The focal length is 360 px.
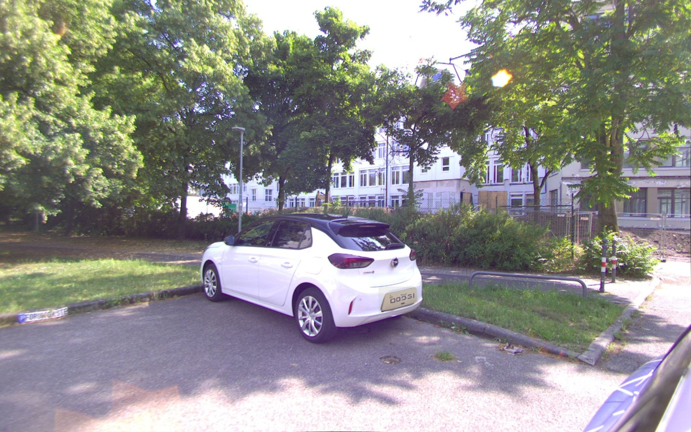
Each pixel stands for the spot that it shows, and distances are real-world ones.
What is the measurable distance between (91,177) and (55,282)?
5.19 meters

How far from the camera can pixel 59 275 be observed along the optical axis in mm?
7948

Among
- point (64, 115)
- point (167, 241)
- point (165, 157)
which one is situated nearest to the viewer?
point (64, 115)

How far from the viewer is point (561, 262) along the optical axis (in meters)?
10.1

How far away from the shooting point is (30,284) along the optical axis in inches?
264

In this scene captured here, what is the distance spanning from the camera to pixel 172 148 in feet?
46.5

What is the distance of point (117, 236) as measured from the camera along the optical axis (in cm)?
2092

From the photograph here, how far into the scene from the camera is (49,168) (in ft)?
28.1

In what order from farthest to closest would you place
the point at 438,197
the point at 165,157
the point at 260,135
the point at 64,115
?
the point at 438,197 → the point at 260,135 → the point at 165,157 → the point at 64,115

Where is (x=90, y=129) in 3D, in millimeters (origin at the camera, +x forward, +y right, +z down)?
(9561, -6710, -2115)

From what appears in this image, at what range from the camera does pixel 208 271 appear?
5429 millimetres

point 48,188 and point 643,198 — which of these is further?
point 643,198

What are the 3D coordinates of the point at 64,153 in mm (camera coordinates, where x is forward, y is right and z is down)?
(8640, -6669, -1362)

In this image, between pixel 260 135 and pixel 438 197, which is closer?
pixel 260 135

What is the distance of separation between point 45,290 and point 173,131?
415 inches

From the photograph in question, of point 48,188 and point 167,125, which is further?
point 167,125

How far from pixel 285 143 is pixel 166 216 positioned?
378 inches

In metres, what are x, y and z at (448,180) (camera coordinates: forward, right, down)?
(43.86, 13.17, -3.69)

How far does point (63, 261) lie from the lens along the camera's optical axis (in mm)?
10706

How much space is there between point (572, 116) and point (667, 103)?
169cm

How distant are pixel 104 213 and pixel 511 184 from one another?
3994 cm

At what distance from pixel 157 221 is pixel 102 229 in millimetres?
3826

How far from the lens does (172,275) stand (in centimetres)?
822
